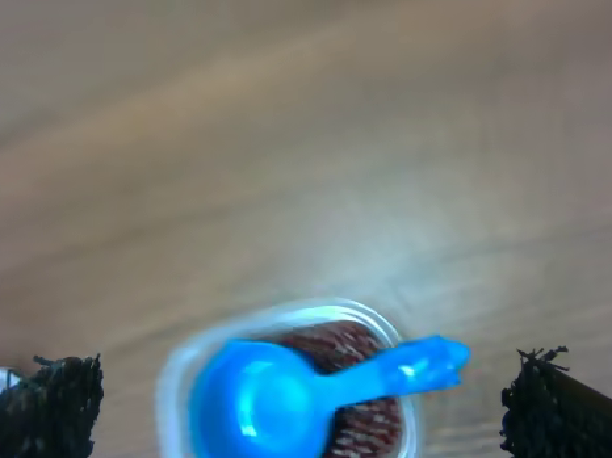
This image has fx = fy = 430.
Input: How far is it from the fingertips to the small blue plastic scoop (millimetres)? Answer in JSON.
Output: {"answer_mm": 183}
